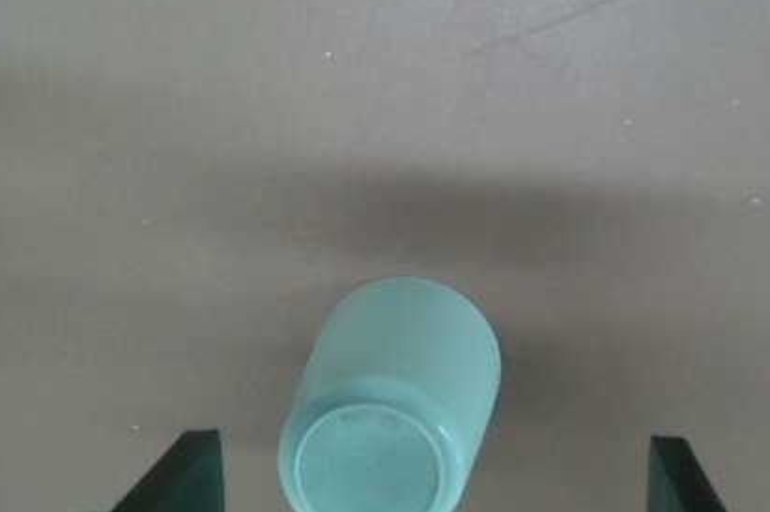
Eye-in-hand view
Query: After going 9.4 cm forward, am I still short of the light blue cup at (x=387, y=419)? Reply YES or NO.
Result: NO
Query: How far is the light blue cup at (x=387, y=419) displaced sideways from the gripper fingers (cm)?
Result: Left: 1.8 cm
